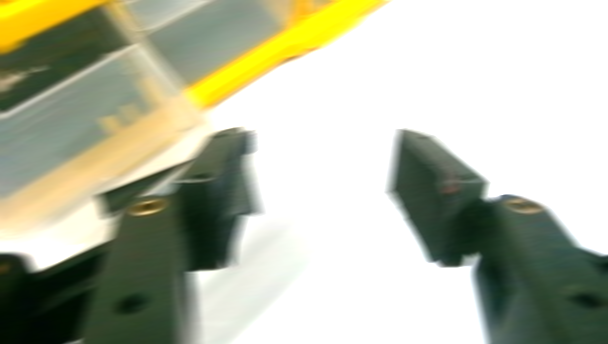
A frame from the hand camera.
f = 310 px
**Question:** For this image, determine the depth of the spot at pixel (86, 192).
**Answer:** about 0.207 m

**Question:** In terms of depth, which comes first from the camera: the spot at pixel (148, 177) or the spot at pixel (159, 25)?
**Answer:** the spot at pixel (159, 25)

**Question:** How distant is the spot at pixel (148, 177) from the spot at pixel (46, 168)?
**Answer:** about 0.059 m

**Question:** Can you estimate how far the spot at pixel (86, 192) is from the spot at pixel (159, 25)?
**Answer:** about 0.125 m

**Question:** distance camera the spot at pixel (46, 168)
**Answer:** about 0.165 m

